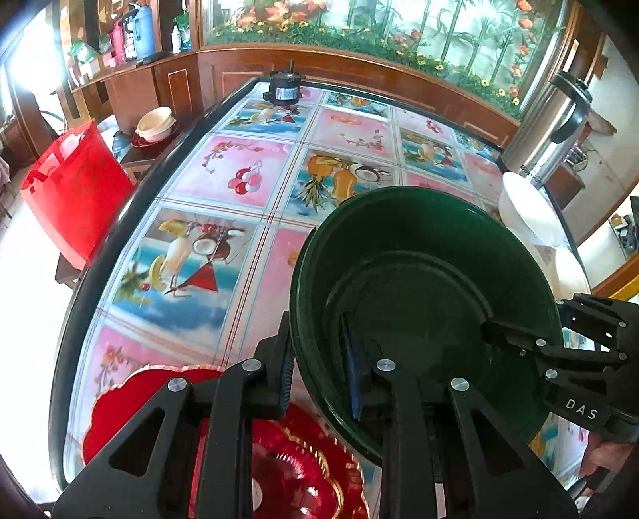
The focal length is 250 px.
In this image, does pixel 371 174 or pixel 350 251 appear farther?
pixel 371 174

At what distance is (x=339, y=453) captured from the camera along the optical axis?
11.2 centimetres

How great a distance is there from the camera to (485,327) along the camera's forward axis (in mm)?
144

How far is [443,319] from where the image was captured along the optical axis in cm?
15.3

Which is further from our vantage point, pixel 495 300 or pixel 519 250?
pixel 495 300

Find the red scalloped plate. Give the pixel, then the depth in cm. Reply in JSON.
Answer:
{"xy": [288, 470], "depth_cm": 12.9}

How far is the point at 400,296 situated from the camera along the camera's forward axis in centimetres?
15.8

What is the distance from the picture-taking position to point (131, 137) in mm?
995

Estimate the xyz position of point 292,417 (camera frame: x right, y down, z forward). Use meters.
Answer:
(-0.014, 0.092, 0.124)

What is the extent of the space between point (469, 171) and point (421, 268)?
0.325m

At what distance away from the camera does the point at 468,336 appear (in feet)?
0.484

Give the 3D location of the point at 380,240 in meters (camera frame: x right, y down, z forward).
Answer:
(0.042, -0.013, 0.158)

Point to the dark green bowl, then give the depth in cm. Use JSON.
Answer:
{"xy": [423, 272], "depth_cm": 16.8}

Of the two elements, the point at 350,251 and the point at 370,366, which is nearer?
the point at 370,366

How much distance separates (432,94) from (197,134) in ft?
3.611

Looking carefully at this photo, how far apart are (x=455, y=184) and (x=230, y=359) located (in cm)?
38.1

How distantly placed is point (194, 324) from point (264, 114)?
1.155 ft

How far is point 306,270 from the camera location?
103 millimetres

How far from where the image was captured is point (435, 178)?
0.327m

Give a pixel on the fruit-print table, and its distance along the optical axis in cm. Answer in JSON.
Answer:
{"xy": [239, 168], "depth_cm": 28.3}
